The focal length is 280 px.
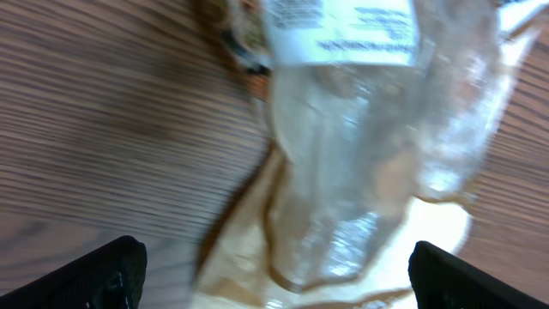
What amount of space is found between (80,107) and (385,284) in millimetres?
194

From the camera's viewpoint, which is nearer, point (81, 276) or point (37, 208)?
point (81, 276)

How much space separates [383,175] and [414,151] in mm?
21

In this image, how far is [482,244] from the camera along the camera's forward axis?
0.180m

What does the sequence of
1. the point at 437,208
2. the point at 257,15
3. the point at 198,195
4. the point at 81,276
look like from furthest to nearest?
the point at 437,208 → the point at 198,195 → the point at 257,15 → the point at 81,276

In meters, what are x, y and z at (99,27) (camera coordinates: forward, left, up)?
(0.113, 0.073, 0.052)

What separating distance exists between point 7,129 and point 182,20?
91 millimetres

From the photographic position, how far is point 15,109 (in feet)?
0.390

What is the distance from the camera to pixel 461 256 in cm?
18.1

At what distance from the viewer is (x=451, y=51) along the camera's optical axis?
13.6 centimetres

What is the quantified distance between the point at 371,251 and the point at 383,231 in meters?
0.014

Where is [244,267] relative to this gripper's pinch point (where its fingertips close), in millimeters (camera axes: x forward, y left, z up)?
(64, 17, -30)

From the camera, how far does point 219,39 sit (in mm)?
121

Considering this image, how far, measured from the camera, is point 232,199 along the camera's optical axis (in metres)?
0.146

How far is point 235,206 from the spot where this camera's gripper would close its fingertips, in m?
0.056

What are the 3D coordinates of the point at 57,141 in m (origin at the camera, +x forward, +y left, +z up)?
(0.125, 0.099, 0.006)

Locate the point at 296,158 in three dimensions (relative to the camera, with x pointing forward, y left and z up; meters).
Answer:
(0.141, -0.010, -0.001)

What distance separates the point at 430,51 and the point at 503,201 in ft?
0.360

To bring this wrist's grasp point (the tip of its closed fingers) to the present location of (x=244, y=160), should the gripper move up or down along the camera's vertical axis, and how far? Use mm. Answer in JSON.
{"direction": "up", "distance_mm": 31}

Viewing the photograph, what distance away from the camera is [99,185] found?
13.4cm

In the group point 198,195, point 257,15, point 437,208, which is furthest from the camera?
point 437,208

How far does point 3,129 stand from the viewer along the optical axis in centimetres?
12.1

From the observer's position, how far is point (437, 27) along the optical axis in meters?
0.131

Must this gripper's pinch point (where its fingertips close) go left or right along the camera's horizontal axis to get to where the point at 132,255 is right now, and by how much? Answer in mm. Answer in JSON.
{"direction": "left", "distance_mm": 47}

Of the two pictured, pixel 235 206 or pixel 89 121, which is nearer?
pixel 89 121

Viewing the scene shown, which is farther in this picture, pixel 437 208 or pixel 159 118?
pixel 437 208

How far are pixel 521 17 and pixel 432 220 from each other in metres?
0.114
